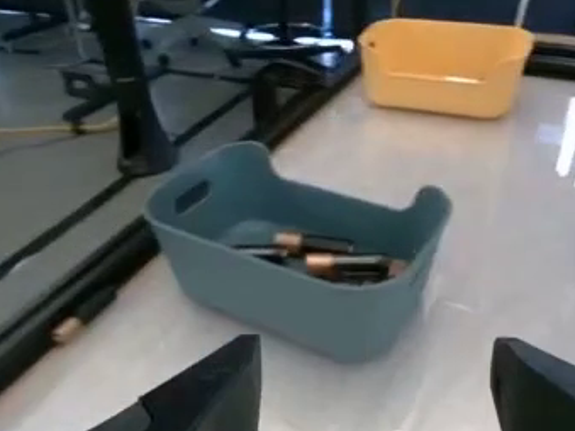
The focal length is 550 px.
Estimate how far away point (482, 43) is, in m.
0.542
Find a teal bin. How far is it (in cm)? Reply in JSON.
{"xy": [223, 206], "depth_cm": 35.6}
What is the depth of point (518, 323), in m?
0.300
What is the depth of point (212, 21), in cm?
318.2
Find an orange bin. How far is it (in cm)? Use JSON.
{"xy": [448, 63], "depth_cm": 56.3}
